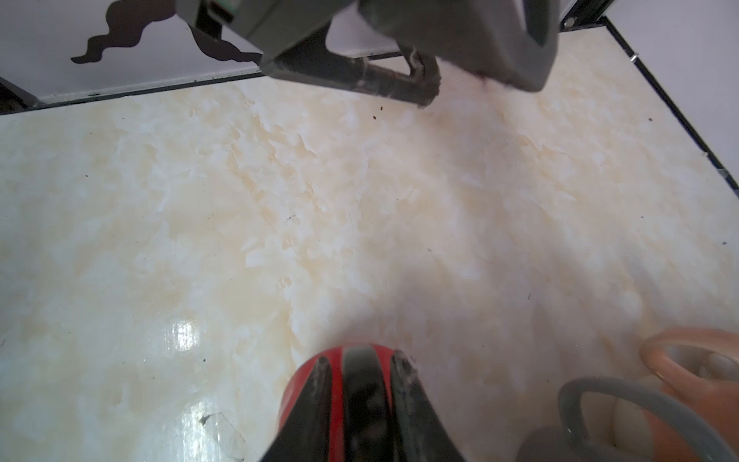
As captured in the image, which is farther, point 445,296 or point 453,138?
point 453,138

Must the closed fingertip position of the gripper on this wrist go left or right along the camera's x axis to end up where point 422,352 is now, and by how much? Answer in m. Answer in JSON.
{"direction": "right", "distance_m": 0.048}

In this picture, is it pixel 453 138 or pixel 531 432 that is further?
pixel 453 138

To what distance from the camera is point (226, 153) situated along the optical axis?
229mm

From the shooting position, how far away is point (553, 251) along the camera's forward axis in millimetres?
232

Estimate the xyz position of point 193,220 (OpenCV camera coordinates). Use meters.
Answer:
(-0.132, 0.000, 0.207)

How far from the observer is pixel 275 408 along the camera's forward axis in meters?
0.17

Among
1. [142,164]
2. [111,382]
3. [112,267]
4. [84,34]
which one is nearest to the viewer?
[111,382]

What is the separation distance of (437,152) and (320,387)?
0.23 meters

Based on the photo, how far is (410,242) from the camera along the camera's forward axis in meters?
0.22

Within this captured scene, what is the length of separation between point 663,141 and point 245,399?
1.564 ft

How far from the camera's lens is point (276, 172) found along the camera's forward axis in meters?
0.23

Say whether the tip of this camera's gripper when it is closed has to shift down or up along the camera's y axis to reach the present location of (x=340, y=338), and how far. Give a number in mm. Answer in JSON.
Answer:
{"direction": "down", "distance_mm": 32}

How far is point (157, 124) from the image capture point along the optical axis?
0.23m

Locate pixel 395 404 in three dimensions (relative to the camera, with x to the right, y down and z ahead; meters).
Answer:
(0.010, 0.048, 0.072)

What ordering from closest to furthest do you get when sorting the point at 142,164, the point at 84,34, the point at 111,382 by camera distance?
the point at 111,382
the point at 142,164
the point at 84,34

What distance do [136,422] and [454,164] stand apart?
0.30 m

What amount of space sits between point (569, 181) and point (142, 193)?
391mm

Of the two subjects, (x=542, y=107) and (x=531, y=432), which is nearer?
(x=531, y=432)

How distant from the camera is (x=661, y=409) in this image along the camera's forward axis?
116 mm

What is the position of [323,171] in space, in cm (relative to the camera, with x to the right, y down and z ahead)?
(-3.2, -4.1, 23.3)

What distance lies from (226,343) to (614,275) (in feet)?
1.07

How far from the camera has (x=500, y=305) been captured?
21.1cm

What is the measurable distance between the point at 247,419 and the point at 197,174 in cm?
17.9

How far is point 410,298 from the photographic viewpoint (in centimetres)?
20.5

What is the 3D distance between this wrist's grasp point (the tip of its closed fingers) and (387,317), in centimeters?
10.8

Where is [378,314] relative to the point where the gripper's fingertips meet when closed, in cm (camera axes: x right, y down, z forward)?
(1.6, 1.8, 10.4)
